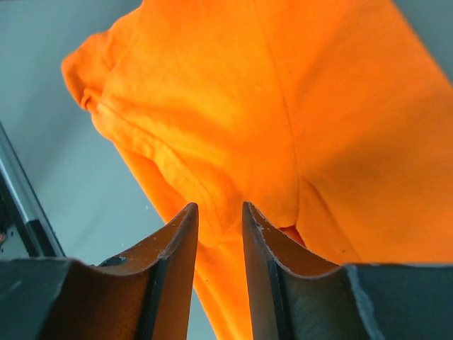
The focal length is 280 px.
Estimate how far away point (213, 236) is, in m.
0.181
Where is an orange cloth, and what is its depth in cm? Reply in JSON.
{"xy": [307, 110], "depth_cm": 15.6}
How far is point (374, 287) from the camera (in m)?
0.032
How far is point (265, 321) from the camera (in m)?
0.073
